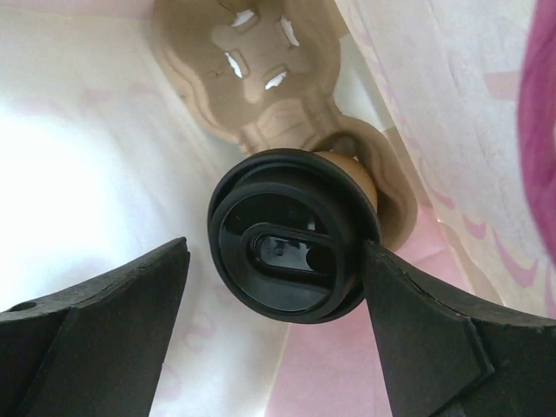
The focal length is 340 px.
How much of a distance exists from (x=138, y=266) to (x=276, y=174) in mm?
64

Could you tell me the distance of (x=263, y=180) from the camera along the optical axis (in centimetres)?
13.9

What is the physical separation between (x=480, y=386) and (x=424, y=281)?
0.124 ft

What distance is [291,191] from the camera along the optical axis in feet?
0.438

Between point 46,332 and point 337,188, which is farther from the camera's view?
point 337,188

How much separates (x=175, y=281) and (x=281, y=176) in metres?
0.060

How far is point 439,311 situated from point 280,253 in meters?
0.083

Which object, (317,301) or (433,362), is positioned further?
(317,301)

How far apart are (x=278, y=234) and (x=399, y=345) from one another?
6.3 centimetres

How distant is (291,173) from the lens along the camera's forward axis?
0.143 metres

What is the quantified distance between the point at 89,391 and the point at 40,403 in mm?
13

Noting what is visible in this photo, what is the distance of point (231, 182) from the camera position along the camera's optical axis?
0.510ft

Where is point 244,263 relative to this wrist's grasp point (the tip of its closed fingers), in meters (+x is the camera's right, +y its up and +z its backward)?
(-0.012, -0.007, -0.002)

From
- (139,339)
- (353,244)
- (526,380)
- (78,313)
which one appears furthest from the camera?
(353,244)

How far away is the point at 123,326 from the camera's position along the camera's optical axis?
94 millimetres

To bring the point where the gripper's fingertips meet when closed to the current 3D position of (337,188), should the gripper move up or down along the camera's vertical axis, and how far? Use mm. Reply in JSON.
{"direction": "up", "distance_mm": 26}

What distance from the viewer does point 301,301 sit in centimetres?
14.7

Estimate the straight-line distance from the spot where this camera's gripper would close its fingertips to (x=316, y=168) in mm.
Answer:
39

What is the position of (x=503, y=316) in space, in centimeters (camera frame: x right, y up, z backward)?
(4.4, -2.2, -6.8)

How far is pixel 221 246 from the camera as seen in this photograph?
0.503 ft

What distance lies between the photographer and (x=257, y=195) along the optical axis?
0.142 m

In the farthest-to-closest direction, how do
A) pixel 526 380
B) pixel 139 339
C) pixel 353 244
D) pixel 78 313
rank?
pixel 353 244 → pixel 139 339 → pixel 78 313 → pixel 526 380

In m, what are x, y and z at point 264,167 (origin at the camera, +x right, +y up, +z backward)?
(-0.009, 0.017, -0.150)

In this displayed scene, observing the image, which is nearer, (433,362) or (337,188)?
(433,362)

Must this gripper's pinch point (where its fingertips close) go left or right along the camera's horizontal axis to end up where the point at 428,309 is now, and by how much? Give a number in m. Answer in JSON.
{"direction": "right", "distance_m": 0.039}

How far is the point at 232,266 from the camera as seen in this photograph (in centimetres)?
15.2

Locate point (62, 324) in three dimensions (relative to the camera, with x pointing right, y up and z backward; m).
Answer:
(-0.045, -0.024, -0.069)
